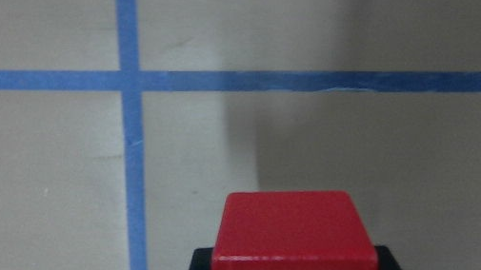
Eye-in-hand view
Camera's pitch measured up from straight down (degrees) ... 16
